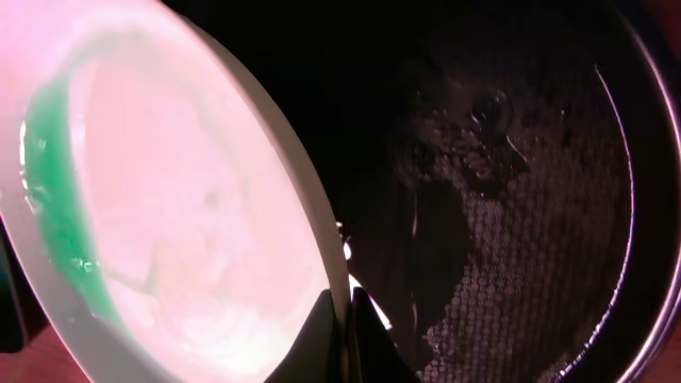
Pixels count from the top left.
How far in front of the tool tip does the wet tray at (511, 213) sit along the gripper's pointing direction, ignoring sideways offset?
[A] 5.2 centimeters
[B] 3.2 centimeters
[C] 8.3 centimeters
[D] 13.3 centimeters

C

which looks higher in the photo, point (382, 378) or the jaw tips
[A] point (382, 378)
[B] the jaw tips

B

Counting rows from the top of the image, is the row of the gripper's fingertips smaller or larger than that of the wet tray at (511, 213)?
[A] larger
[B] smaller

A

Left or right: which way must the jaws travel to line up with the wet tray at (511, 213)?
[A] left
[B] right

B

